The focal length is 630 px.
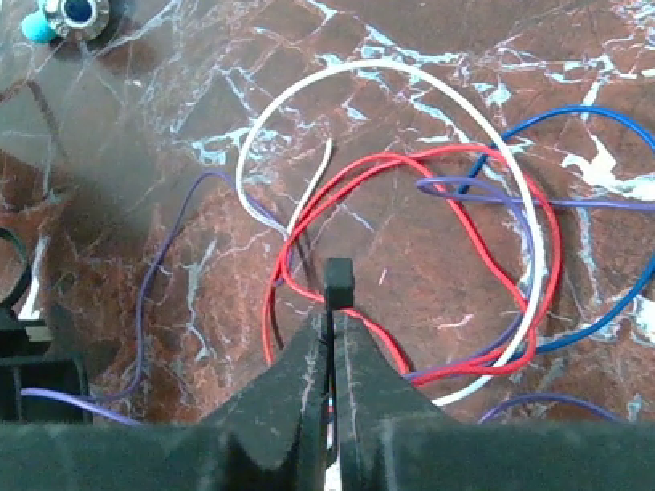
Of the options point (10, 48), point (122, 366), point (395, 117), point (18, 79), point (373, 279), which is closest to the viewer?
point (373, 279)

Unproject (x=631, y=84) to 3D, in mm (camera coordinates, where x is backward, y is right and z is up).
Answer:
(-188, 92, 49)

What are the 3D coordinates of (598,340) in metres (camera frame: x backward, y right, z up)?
(-0.164, 0.071, -0.025)

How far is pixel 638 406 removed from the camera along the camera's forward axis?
152 mm

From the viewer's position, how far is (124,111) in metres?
0.348

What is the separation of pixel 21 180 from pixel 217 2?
0.532ft

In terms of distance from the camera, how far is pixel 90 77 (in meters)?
0.388

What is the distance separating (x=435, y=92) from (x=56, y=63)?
30.2cm

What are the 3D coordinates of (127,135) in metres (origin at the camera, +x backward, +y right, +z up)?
(-0.335, -0.106, 0.058)

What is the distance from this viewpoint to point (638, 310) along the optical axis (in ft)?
0.529

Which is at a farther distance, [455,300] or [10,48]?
[10,48]

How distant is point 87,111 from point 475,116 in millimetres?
251

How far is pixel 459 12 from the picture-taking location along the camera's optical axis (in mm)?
239

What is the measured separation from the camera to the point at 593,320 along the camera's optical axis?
0.167 m

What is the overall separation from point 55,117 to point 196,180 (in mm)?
161

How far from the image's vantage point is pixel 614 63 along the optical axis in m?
0.194

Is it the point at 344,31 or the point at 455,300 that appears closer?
the point at 455,300

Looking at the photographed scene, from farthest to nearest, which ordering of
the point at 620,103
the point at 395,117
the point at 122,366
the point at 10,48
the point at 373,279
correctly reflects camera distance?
the point at 10,48
the point at 122,366
the point at 395,117
the point at 373,279
the point at 620,103

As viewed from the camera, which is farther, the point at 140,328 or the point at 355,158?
the point at 140,328

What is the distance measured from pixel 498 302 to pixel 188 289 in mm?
131

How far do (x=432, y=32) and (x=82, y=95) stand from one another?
23.7cm

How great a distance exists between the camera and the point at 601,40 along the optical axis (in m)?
0.200

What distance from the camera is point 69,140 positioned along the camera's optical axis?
0.370m
